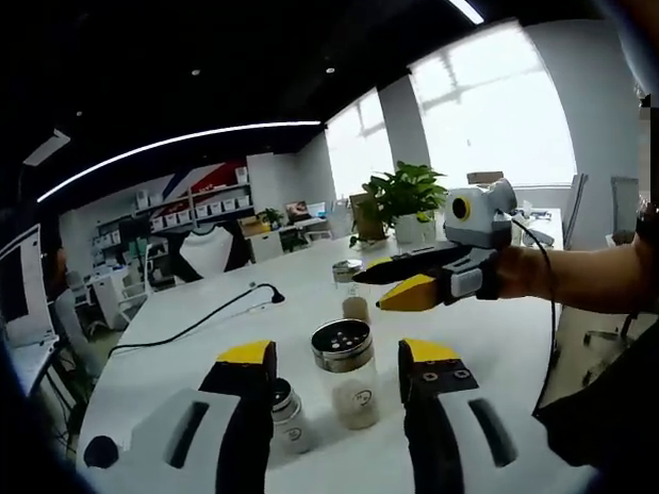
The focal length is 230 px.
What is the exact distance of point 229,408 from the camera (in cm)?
5.2

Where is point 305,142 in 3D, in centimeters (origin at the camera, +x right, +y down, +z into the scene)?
(-61.5, -254.6, 501.6)

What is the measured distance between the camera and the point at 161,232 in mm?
3976

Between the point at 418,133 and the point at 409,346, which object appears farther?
the point at 418,133

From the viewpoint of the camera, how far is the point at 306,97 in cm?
320.5

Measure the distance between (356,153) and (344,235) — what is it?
2.390 m

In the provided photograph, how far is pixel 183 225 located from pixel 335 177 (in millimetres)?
3509

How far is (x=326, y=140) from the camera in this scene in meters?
4.283

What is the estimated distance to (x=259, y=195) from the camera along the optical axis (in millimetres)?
5023

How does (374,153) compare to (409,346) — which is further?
(374,153)

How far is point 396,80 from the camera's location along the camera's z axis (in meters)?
2.332

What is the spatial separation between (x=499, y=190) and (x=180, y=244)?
4.353 ft

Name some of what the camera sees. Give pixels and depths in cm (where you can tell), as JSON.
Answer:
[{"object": "white table", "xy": [162, 352], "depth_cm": 36.4}, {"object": "black cable", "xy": [195, 326]}, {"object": "potted plant", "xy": [405, 194], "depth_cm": 90.9}, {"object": "smaller bottle", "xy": [286, 414], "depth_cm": 15.1}, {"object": "seasoning bottle", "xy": [348, 379], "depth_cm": 16.9}]

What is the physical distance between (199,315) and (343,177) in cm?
395.6

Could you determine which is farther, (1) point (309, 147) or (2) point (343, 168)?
(1) point (309, 147)

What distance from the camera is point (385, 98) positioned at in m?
2.622

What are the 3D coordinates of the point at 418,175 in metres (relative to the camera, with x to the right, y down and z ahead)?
(0.387, -0.313, 0.885)

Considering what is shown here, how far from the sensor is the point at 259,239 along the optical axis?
2.870 metres
